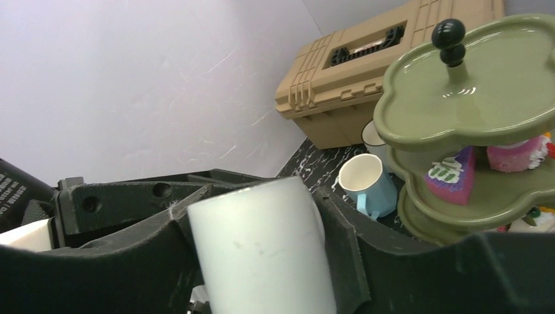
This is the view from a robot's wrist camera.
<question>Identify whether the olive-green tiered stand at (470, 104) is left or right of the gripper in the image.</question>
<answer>It's right for the olive-green tiered stand at (470, 104).</answer>
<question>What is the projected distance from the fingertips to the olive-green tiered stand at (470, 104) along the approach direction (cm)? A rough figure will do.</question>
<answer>14 centimetres or so.</answer>
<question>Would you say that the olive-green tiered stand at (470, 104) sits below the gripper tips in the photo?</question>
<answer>No.</answer>
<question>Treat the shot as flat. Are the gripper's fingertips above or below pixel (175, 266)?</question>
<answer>The gripper's fingertips appear above pixel (175, 266) in the shot.</answer>
